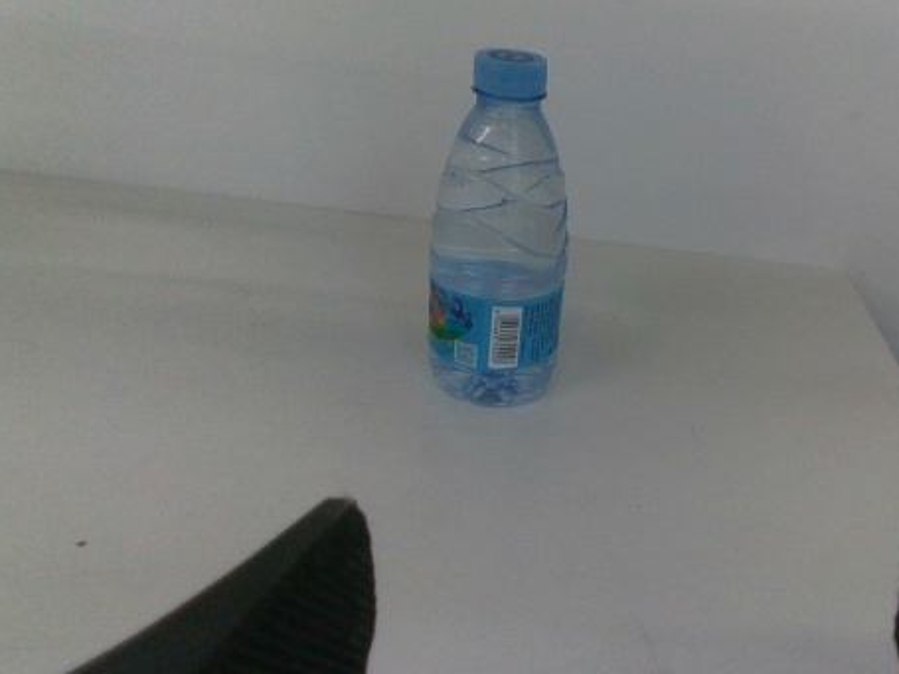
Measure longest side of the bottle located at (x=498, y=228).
0.171 meters.
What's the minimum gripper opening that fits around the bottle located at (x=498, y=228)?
0.063 meters.
